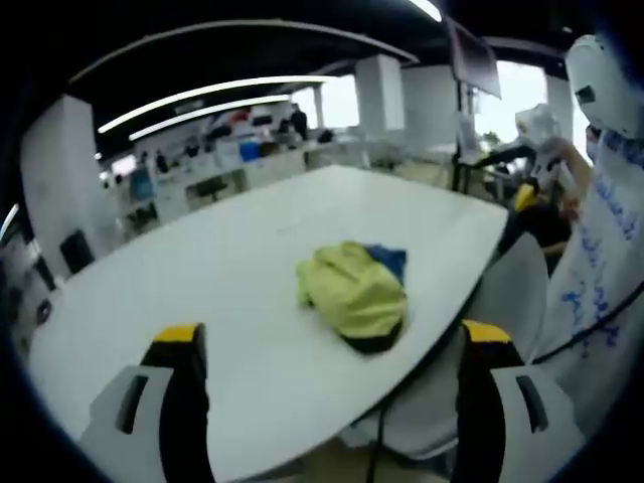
Prompt: Need depth of pixel column 323, row 255 from the camera. In centimetres, please. Round it.
Response: 45 centimetres

Prompt: Which one is closer to the lens, pixel column 448, row 250 or pixel column 277, row 148, in this image?
Response: Pixel column 448, row 250

Prompt: Looking at this photo, what's the depth of pixel column 269, row 59, in centimetres? Round it.
Response: 332 centimetres

